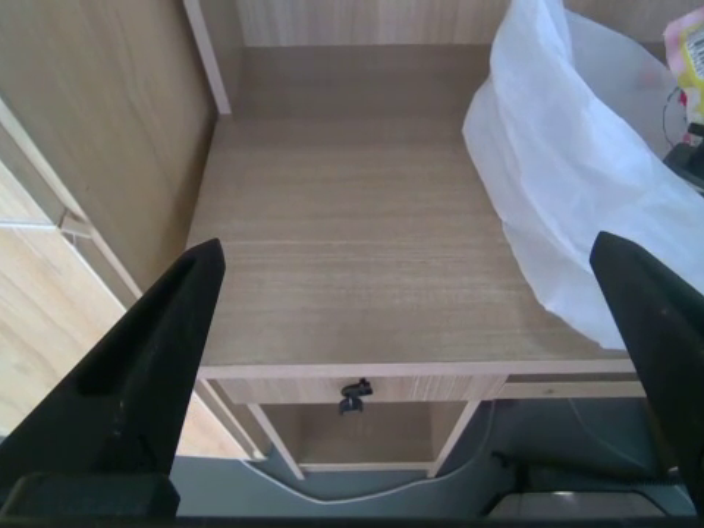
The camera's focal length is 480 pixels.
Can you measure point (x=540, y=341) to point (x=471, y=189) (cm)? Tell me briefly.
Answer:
In the real scene, point (x=540, y=341) and point (x=471, y=189) are separated by 18.2 centimeters, point to point.
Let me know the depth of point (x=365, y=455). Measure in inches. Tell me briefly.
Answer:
Point (x=365, y=455) lies at roughly 36.8 inches from the camera.
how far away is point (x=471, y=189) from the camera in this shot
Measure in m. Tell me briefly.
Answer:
In camera coordinates, point (x=471, y=189) has a depth of 0.518 meters.
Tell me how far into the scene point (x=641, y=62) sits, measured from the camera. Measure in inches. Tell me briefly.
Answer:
Point (x=641, y=62) appears at a camera distance of 19.4 inches.
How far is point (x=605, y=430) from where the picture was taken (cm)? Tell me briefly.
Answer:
Measured from the camera, point (x=605, y=430) is 106.6 centimeters away.
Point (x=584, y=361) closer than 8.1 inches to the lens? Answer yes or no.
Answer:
no
